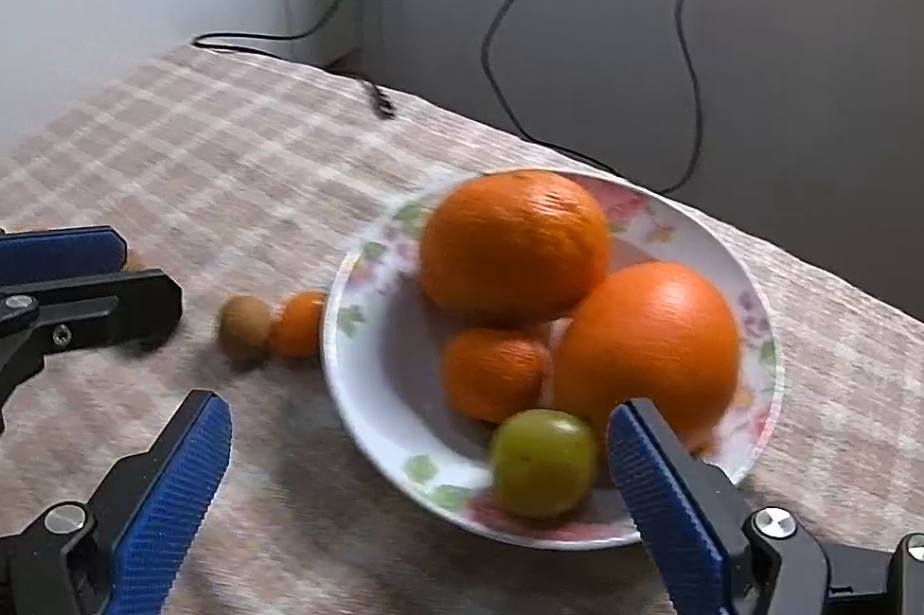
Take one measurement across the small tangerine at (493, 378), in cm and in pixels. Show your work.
Physical size ~ 3.3 cm
Edge pixels: (488, 426), (498, 331)
Size in the image = sqrt((498 - 488)**2 + (426 - 331)**2) = 96 px
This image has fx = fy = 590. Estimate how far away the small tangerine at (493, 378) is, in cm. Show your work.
Distance from the camera = focal length * physical size / size in the image = 590 * 3.3 / 96 = 20.3 cm
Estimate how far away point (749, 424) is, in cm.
17.8
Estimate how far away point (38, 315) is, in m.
0.117
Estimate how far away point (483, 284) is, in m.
0.202
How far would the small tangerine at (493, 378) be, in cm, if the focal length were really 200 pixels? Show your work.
Distance from the camera = focal length * physical size / size in the image = 200 * 3.3 / 96 = 6.9 cm
